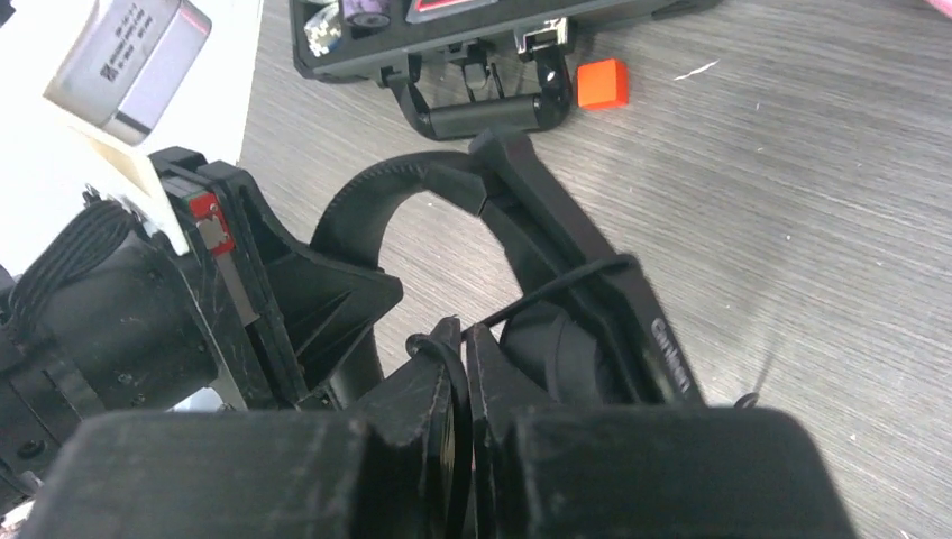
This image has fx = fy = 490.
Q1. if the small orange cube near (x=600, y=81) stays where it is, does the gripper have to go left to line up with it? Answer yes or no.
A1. No

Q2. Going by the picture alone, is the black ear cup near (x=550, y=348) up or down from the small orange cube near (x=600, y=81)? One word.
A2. Down

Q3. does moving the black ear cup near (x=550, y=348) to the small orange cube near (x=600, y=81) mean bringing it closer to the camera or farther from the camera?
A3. Farther

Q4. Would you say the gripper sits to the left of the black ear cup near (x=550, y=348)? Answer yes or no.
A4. Yes

